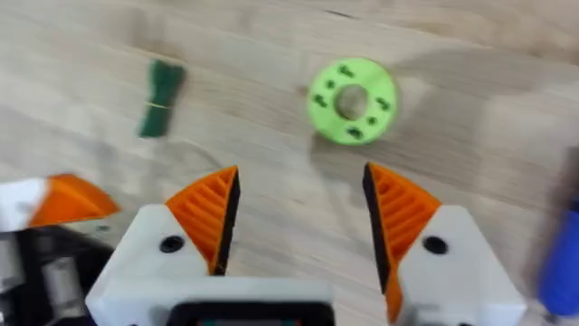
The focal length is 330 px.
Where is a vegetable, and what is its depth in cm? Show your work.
Position in the image: (162, 98)
Opposite edges: (156, 137), (169, 63)
Size in pixels = √((169 − 156)² + (137 − 63)²) = 75 px
Actual size ≈ 9.2 cm
Distance from the camera = focal length × actual size ÷ size in pixels = 330 × 9.2 ÷ 75 = 40.5 cm
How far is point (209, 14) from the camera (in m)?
0.39
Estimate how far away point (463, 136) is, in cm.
33.0
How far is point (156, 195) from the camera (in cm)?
44.7
